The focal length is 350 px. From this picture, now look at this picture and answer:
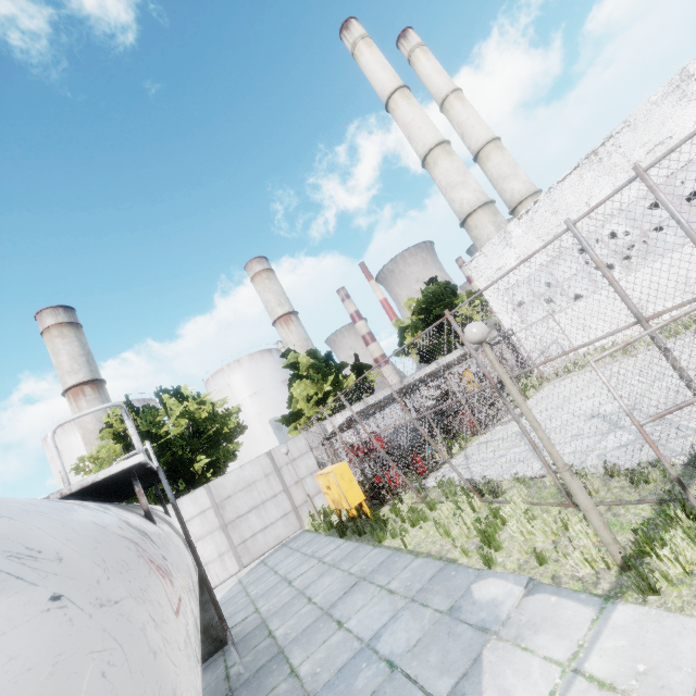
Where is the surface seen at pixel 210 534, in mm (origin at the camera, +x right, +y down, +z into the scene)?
(-5636, 7641, 14258)

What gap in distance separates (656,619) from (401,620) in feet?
11.4

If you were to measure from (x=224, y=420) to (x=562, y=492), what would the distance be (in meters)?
17.8

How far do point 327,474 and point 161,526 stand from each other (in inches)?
284

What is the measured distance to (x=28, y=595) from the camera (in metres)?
1.30

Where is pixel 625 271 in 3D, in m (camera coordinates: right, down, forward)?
(12.01, -3.31, 15.04)

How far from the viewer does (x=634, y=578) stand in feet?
12.3

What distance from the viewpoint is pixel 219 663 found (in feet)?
24.5

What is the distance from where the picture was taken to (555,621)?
402 cm

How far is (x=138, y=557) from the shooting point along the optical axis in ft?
7.58

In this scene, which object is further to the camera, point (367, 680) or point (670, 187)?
point (670, 187)

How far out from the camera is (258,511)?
15156 mm

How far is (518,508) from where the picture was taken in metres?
6.51

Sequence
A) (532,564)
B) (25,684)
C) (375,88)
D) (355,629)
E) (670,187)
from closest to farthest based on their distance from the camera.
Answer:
(25,684) → (532,564) → (355,629) → (670,187) → (375,88)

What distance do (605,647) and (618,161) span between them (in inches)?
670

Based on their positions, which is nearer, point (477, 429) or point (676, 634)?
point (676, 634)

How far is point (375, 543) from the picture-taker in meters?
9.25

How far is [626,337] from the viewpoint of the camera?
15820 millimetres

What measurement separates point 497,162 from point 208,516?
1340 inches

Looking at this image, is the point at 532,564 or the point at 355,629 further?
the point at 355,629

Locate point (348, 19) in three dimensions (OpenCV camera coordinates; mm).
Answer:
(47, -28478, 30125)

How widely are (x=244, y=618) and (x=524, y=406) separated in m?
9.24

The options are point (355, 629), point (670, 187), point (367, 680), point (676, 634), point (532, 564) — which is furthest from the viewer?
point (670, 187)
